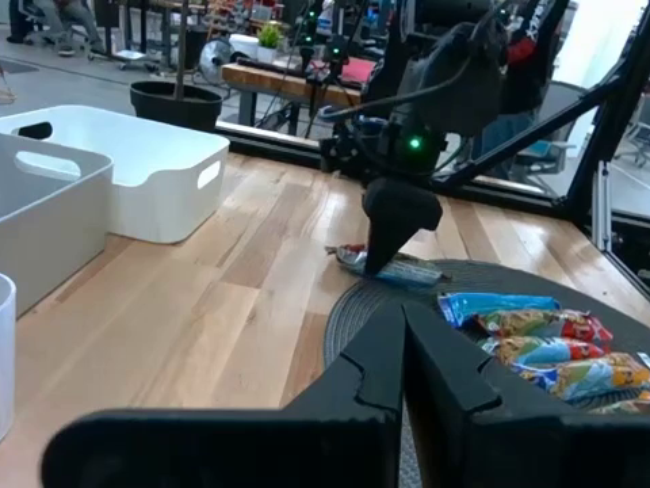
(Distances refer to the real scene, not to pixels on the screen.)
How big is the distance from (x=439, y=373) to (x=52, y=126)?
0.563 meters

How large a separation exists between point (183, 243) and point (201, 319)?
4.97 inches

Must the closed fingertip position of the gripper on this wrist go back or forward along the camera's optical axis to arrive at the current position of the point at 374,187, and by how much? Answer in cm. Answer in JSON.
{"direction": "forward", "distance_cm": 23.9}

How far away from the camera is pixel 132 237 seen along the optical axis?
0.447 m

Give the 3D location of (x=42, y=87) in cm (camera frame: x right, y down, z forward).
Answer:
(-203.0, -113.2, 336.7)

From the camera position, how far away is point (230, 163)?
2.283 ft

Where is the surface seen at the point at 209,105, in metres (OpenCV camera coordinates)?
(-0.154, -0.187, 0.608)

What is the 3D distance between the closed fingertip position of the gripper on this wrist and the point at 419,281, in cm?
34.0

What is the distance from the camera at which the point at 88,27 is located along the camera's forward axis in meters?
4.161

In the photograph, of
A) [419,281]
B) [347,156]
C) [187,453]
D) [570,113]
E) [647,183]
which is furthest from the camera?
[647,183]

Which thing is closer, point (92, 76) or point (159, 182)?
point (159, 182)

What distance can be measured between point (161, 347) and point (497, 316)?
27.2cm

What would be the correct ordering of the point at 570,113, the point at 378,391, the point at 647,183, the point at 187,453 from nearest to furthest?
the point at 187,453 → the point at 378,391 → the point at 570,113 → the point at 647,183

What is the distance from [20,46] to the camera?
13.614 feet

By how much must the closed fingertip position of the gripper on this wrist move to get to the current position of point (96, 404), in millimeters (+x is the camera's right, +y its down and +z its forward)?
(-155, 75, 163)

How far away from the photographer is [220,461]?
3.5 cm

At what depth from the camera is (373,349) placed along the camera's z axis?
0.076 m

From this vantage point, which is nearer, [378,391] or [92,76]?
[378,391]

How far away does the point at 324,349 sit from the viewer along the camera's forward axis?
343mm

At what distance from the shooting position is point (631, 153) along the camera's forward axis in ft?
10.427

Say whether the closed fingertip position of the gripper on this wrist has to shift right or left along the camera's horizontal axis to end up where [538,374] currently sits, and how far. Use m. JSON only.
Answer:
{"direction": "right", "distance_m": 0.139}

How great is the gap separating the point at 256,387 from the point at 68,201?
0.655 feet

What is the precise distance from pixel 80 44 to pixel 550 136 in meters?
4.698

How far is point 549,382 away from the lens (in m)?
0.307

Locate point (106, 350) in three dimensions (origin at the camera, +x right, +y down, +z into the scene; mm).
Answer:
(-147, 72, 311)

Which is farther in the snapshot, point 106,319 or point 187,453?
point 106,319

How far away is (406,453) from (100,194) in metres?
0.320
